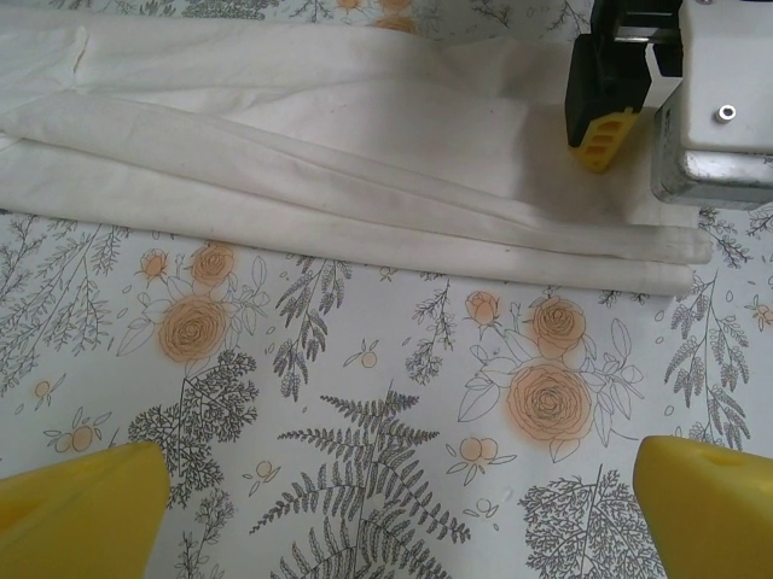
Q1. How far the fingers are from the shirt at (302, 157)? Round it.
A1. approximately 24cm

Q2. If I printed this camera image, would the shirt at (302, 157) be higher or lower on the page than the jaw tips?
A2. higher

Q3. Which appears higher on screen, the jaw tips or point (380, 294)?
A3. point (380, 294)

